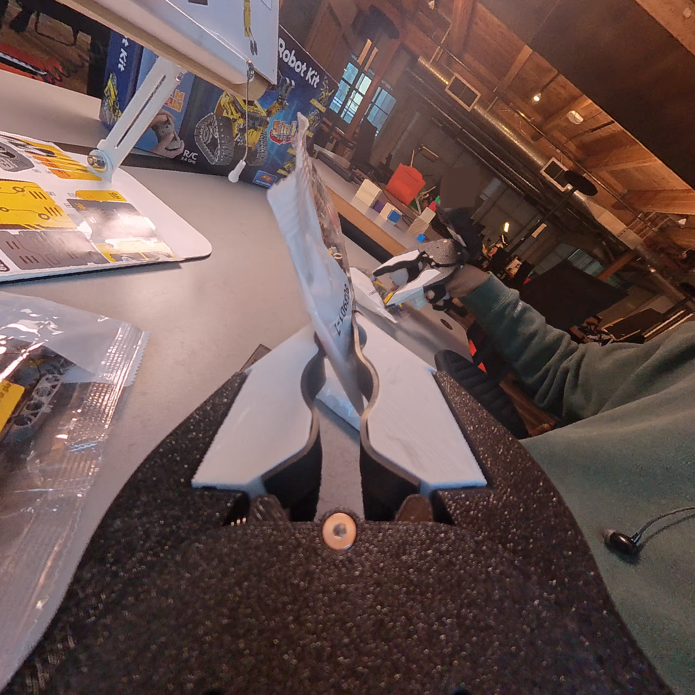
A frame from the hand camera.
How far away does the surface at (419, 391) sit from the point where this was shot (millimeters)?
Approximately 89 mm.
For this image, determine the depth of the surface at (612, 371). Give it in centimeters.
40.0 cm, roughly.
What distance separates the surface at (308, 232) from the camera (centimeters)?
It's roughly 9.6 cm from the lens.
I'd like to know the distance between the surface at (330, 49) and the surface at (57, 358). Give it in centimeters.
Close to 586.0 cm.
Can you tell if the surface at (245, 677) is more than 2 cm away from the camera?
yes
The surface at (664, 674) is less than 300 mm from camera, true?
yes
